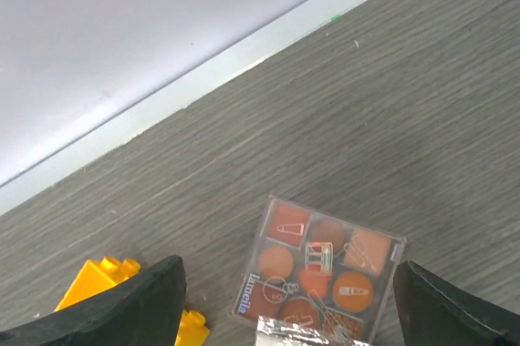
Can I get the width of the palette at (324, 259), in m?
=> 0.070 m, roughly.
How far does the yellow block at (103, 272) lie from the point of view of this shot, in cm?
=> About 19.1 cm.
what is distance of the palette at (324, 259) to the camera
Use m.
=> Roughly 0.194 m.
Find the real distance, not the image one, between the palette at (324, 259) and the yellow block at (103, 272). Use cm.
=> Around 10.8 cm.
